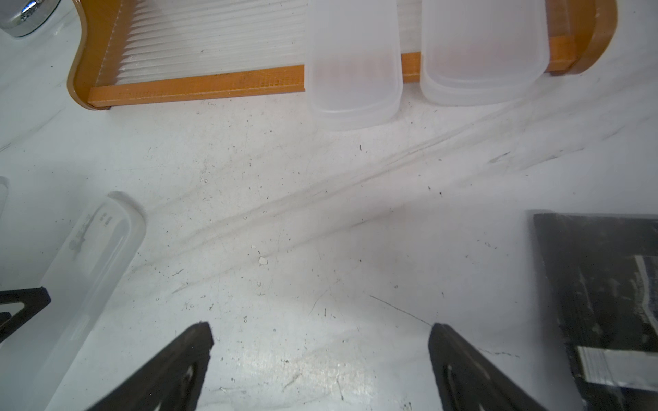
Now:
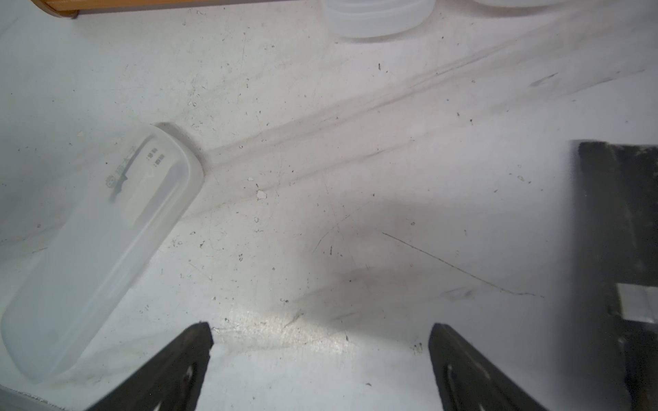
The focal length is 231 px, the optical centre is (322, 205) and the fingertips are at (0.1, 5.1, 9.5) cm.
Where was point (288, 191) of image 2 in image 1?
[286, 257]
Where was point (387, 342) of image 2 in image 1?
[379, 401]
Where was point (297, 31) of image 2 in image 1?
[291, 118]
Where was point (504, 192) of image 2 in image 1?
[475, 257]
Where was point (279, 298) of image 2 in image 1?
[280, 359]
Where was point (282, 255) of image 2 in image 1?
[281, 317]
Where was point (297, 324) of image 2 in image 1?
[296, 384]
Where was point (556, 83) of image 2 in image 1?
[510, 160]
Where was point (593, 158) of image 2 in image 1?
[546, 228]
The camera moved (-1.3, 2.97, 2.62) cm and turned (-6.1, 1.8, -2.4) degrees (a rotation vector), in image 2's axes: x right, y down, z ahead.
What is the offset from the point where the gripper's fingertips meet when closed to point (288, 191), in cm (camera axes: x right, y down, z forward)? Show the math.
Match in image 1: (286, 257)
Lens distortion: small, but non-square pixels can throw off triangulation
Depth: about 17.6 cm
Right of the camera = (x - centre x) * depth / focal length = (288 - 322) * 17.6 / 231 = -2.6 cm
Down from the camera = (y - centre y) * depth / focal length = (191 - 205) * 17.6 / 231 = -1.1 cm
Offset = (right, down, depth) - fingertips = (-2.6, -1.1, 17.6) - (0.1, 5.1, 9.5) = (-2.7, -6.2, 8.1) cm
Between the fingers? no
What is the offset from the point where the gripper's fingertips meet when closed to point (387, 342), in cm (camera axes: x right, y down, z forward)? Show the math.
Match in image 1: (379, 401)
Lens distortion: small
Without the rotation = (379, 401) rotated by (6.1, -1.8, 2.4) degrees = (360, 363)
Shift in x = 360 - 387 = -27 px
Pixels from centre = 360 - 322 = 38 px
Depth = (focal length * move right - pixels from centre * move ahead) / shift = (231 * (-1.3) - 38 * 2.62) / (-27) = (-300.3 - 99.56) / (-27) = -399.86 / (-27) = 14.8 cm
Right of the camera: about 4.2 cm
Down from the camera: about 8.2 cm
Offset = (right, down, depth) - fingertips = (4.2, 8.2, 14.8) - (0.1, 5.1, 9.5) = (4.1, 3.1, 5.3) cm
Between the fingers? no
